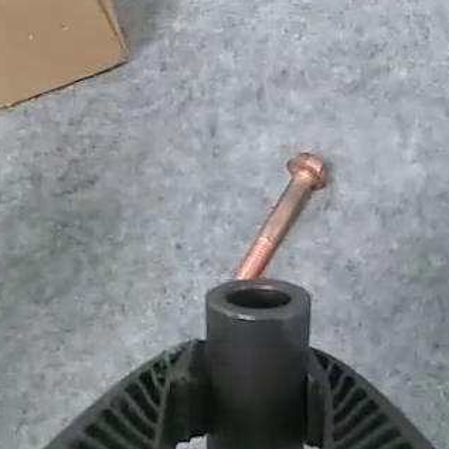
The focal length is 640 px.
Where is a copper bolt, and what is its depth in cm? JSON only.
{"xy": [308, 169], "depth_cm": 29.2}
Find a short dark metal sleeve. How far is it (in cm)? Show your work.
Pixel: (257, 317)
Edges: (211, 385), (305, 385)
Size in pixels = 305 - 211 = 94 px
Actual size: about 1.8 cm
Distance from the camera = focal length * actual size / size in pixels = 640 * 1.8 / 94 = 12.3 cm
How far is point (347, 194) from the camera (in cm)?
30.2
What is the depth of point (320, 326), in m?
0.280
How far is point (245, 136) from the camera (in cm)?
31.9
